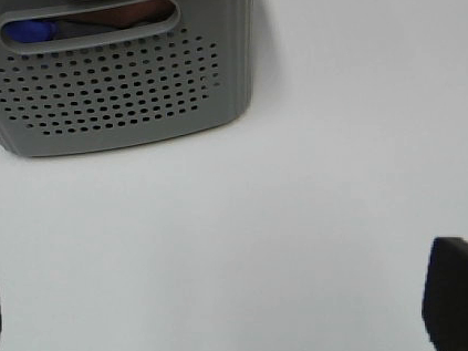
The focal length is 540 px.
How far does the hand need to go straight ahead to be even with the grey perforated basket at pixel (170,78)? Depth-wise, along the approach, the grey perforated basket at pixel (170,78) lies in front of the fingers by 307 mm.
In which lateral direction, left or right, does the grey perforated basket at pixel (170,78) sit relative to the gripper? Aligning the TCP with the grey perforated basket at pixel (170,78) requires a shift to the left.
